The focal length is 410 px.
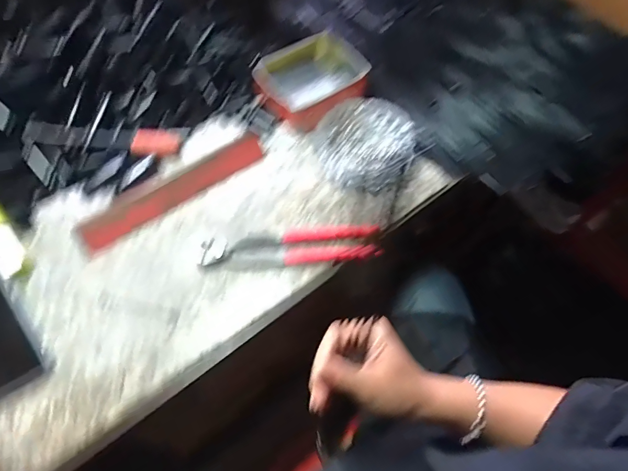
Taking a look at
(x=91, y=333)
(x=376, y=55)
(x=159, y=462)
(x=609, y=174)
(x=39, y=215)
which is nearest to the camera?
(x=91, y=333)

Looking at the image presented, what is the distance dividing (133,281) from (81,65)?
279 millimetres

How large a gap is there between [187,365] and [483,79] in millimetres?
513

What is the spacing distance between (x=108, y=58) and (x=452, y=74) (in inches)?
17.70

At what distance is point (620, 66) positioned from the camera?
23.68 inches

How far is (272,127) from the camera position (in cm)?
52.7

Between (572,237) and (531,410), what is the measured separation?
3.634 feet

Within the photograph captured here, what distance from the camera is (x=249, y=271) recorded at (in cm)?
43.2

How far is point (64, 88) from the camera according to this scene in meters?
0.484

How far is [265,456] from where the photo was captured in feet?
2.452

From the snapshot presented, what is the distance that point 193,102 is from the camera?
526 millimetres

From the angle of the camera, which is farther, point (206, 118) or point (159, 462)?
point (159, 462)

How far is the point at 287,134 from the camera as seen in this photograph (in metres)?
0.524

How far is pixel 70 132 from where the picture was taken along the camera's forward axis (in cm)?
48.3

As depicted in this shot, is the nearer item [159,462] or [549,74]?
[549,74]

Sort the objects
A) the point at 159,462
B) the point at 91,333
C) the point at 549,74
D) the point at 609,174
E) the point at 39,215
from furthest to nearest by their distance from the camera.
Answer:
the point at 609,174
the point at 159,462
the point at 549,74
the point at 39,215
the point at 91,333

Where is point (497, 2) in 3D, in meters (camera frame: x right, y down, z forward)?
(0.275, -0.349, 0.608)

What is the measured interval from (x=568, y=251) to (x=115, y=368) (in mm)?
1369

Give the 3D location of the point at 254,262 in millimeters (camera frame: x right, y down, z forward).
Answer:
(-64, 29, 433)

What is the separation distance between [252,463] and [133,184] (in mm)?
554

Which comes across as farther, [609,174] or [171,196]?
[609,174]

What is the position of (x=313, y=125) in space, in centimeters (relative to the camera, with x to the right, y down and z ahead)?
(-0.1, -14.1, 52.0)

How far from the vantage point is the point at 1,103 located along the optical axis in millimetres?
460
